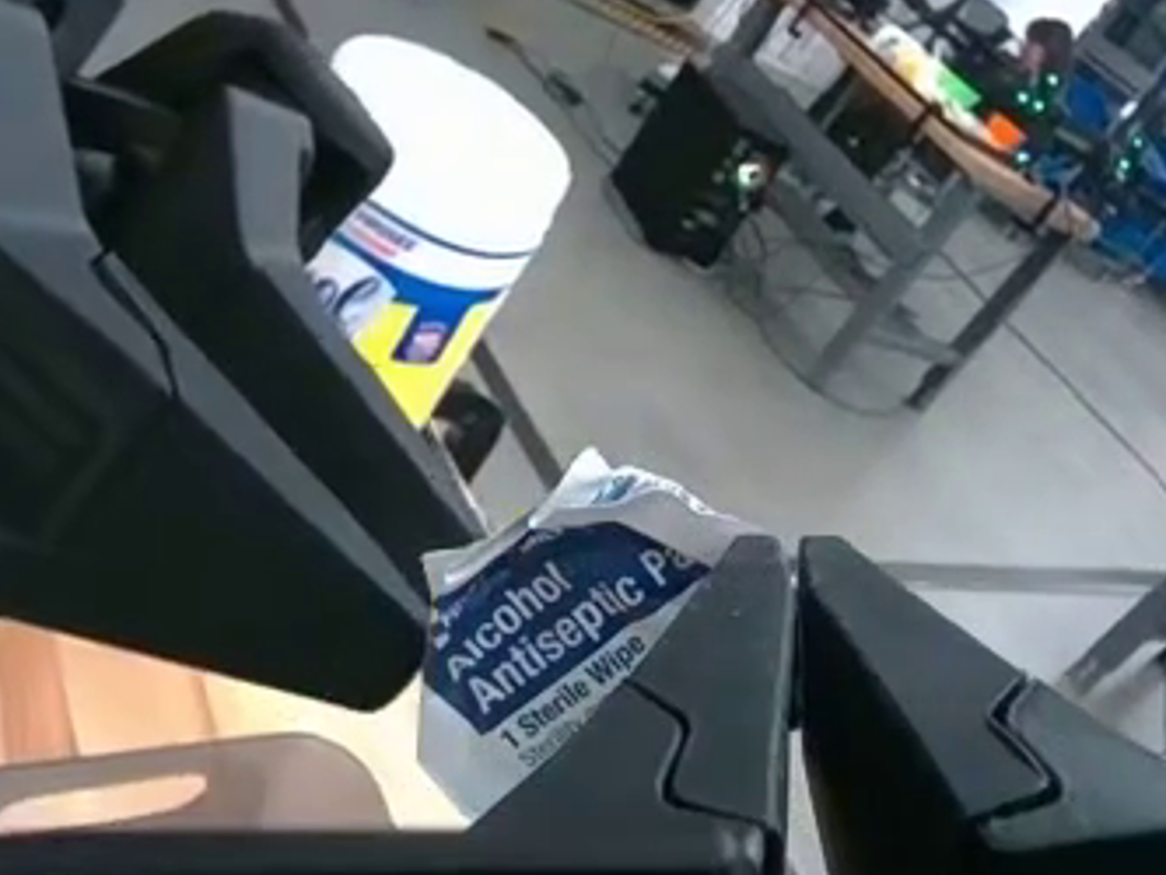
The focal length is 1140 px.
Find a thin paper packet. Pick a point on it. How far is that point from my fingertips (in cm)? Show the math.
Where the fingertips would meet: pixel (816, 597), depth ≈ 10.9 cm
Thin paper packet: pixel (565, 589), depth ≈ 10.6 cm
Ahead = object depth - fingertip depth = 10.6 - 10.9 = -0.3 cm
Right of the fingertips ≈ -2.4 cm
Down from the fingertips ≈ -0.1 cm
Straight-line distance = √(ahead² + right² + down²) = √((-0.3)² + (-2.4)² + (-0.1)²) = 2.4 cm
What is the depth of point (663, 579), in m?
0.104
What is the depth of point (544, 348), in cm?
267.7
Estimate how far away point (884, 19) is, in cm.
411.8
